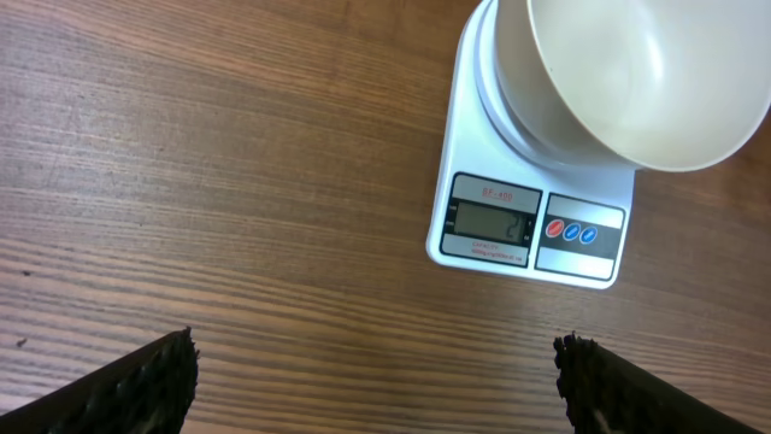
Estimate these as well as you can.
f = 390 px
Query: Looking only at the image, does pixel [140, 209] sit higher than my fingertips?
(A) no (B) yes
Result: B
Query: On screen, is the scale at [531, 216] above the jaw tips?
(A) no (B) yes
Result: B
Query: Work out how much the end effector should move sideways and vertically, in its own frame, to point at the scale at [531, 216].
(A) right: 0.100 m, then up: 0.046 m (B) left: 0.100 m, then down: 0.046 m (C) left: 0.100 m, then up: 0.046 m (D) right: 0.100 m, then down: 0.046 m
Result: D
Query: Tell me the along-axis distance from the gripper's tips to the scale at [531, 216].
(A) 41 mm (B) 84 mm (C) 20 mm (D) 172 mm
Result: D
